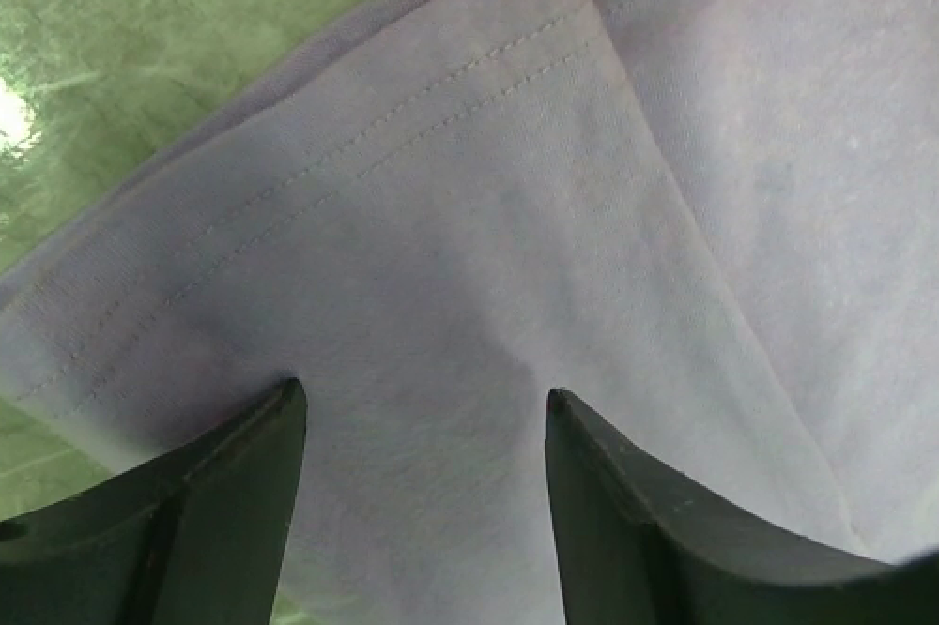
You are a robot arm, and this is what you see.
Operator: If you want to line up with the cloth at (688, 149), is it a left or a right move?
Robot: Right
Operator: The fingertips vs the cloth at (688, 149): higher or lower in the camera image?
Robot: Lower
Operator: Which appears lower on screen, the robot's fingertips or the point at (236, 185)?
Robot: The robot's fingertips
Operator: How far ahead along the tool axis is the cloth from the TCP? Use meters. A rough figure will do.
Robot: Approximately 0.05 m
